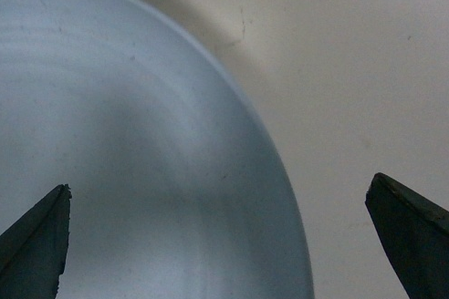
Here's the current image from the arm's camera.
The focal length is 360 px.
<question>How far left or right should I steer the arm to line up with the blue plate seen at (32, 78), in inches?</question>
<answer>left 2.7</answer>
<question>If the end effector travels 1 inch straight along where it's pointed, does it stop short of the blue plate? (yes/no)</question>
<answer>Yes.</answer>
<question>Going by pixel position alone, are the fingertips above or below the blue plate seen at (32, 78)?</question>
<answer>Below.</answer>
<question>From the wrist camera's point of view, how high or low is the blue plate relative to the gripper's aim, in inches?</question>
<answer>up 0.1</answer>
